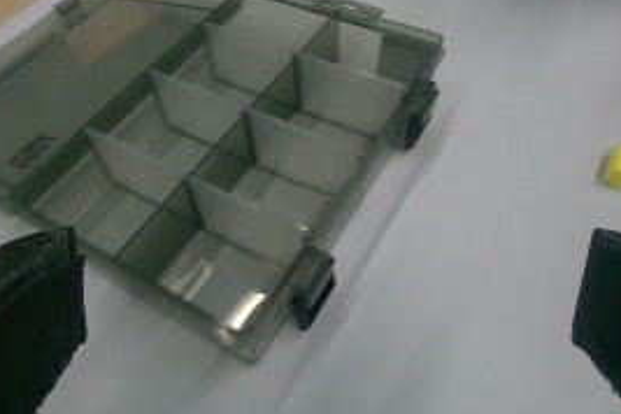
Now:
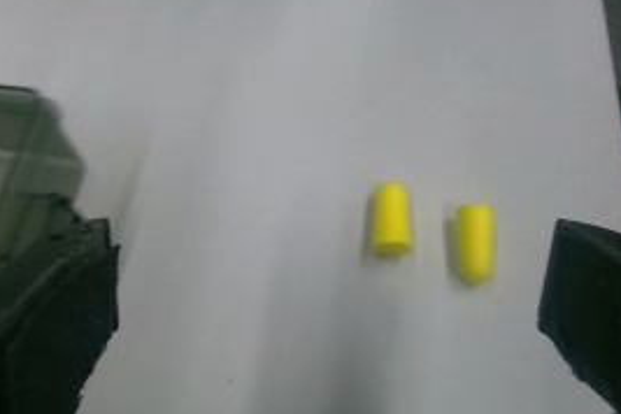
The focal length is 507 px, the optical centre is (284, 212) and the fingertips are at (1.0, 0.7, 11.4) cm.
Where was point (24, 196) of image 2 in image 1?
[406, 100]
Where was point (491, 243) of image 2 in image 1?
out of view
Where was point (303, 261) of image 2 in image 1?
[553, 175]
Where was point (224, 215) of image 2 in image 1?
[506, 141]
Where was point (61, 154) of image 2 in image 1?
[430, 80]
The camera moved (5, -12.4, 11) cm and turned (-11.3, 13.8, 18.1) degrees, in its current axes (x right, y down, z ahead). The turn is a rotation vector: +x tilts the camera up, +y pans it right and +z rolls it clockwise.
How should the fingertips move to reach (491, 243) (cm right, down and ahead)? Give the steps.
Same point in image 1: out of view, so can't triangulate
Depth ≈ 16.3 cm
Right of the camera = (x − centre x) × depth ÷ focal length = (491 − 284) × 16.3 ÷ 507 = 6.7 cm
Down from the camera = (y − centre y) × depth ÷ focal length = (243 − 212) × 16.3 ÷ 507 = 1.0 cm
Offset = (right, down, depth) − fingertips = (6.7, 1.0, 16.3) − (1.0, 0.7, 11.4) = (5.7, 0.3, 4.9) cm
Between the fingers? no
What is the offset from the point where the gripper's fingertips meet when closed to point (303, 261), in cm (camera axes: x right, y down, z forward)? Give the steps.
Same point in image 1: (553, 175)
Lens distortion: small
Without the rotation = (553, 175) rotated by (11.3, -13.8, -18.1) degrees = (384, 20)
Disparity in y = 20 − 261 = -241 px
Pixels from centre = 20 − 212 = -192 px
Depth = (focal length × move down − pixels from centre × move ahead) ÷ disparity = (507 × (-12.4) − (-192) × 11) ÷ (-241) = (-6286.8 − (-2112)) ÷ (-241) = -4174.8 ÷ (-241) = 17.3 cm
Right of the camera = (x − centre x) × depth ÷ focal length = (303 − 284) × 17.3 ÷ 507 = 0.6 cm
Down from the camera = (y − centre y) × depth ÷ focal length = (261 − 212) × 17.3 ÷ 507 = 1.7 cm
Offset = (right, down, depth) − fingertips = (0.6, 1.7, 17.3) − (1.0, 0.7, 11.4) = (-0.4, 1.0, 5.9) cm
Between the fingers? no
